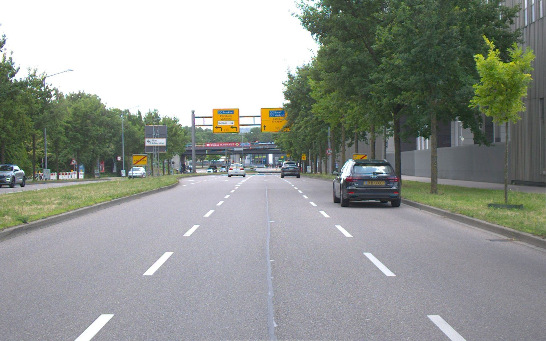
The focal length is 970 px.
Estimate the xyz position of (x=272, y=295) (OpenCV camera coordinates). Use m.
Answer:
(0.02, 1.36, 10.40)

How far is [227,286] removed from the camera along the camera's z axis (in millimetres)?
11060

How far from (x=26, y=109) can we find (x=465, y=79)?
46.4 metres

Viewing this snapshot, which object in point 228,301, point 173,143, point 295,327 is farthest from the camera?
point 173,143

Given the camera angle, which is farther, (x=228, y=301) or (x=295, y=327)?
(x=228, y=301)

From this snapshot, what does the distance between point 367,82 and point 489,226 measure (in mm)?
21783

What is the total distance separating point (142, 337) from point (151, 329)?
37 cm

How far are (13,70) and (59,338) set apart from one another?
60.2m

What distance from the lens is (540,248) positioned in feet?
52.5

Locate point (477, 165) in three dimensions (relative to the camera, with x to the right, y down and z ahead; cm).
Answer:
(1289, -11, 6090)

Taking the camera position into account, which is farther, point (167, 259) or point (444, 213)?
point (444, 213)

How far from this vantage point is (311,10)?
43.4m

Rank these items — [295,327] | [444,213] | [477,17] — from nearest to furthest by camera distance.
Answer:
[295,327]
[444,213]
[477,17]

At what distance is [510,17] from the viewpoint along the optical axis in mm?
45620

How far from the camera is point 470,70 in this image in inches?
1365

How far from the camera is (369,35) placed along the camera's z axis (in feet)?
142

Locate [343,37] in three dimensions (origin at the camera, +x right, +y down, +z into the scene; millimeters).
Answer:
(3059, -5393, 40916)

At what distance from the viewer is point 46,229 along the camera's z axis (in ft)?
62.4

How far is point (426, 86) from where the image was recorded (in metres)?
34.9

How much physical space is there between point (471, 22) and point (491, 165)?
75.0 feet

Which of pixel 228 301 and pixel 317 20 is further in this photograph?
pixel 317 20

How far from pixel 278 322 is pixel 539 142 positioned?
40.2m

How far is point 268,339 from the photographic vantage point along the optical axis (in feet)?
26.1
